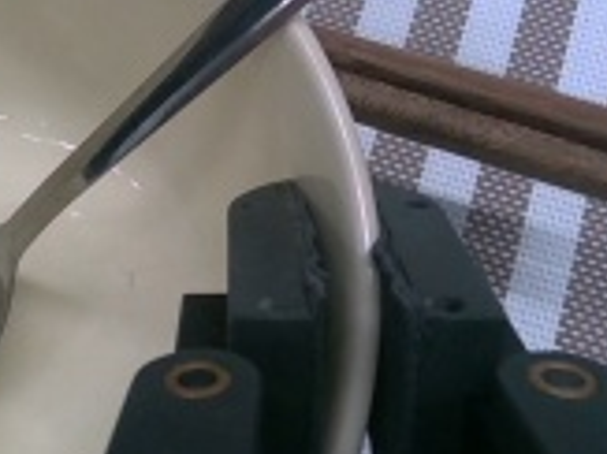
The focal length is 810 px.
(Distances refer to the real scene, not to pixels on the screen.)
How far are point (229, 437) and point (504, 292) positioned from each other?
0.368ft

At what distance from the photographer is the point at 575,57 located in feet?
0.592

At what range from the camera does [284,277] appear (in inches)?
3.15

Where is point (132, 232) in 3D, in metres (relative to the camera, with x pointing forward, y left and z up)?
(0.141, 0.030, -0.001)

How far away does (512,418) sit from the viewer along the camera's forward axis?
6.7 centimetres

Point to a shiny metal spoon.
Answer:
(83, 165)

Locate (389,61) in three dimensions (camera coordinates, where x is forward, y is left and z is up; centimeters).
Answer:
(14.8, -1.5, 3.0)

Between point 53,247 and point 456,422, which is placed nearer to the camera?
point 456,422

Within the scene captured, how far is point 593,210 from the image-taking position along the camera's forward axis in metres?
0.171

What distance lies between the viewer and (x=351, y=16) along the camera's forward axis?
0.591 ft

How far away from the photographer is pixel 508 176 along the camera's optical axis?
17.2 centimetres

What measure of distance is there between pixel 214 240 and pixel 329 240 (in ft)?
0.142

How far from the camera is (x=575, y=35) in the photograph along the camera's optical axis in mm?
182

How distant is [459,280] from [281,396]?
0.021m

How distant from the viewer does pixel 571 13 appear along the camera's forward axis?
18.4cm

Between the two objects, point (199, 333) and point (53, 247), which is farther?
point (53, 247)

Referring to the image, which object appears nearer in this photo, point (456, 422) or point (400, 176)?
point (456, 422)

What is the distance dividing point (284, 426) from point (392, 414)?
11mm
